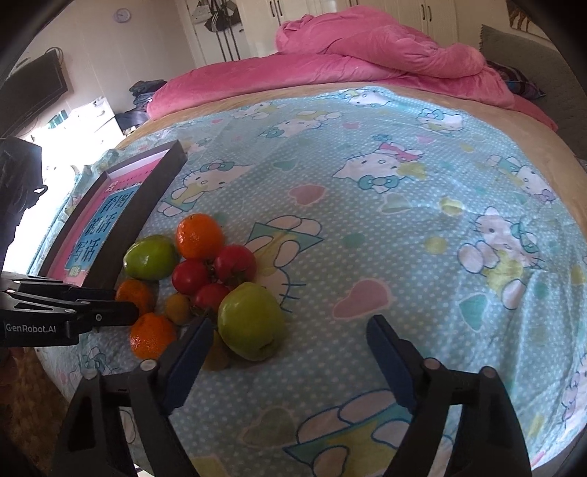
How far into the scene is pixel (x=99, y=272), counting from the camera?
16.8 centimetres
How far into the scene is pixel (x=457, y=207), counting from the camera?
16.6 centimetres
How far into the scene is pixel (x=405, y=229), counting from the camera?
16.2 centimetres
How far into the scene is pixel (x=409, y=373), counting from the camera?
6.4 centimetres
How far into the scene is pixel (x=480, y=210), counting from the camera?
16.1 centimetres
How far into the scene is pixel (x=284, y=111), counting from the camera?
36.9 centimetres
